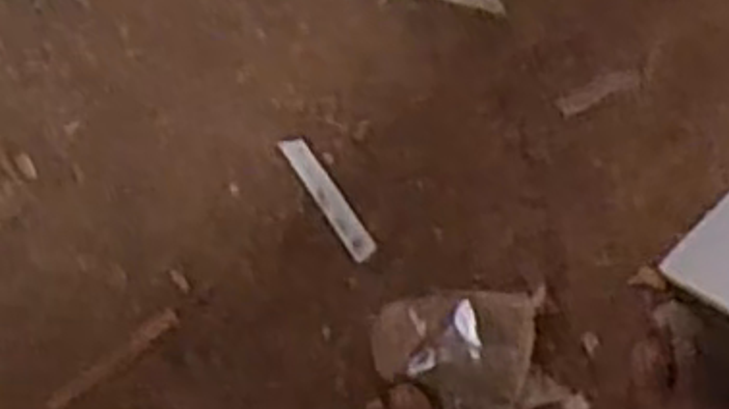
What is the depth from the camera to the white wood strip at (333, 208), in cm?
112.6
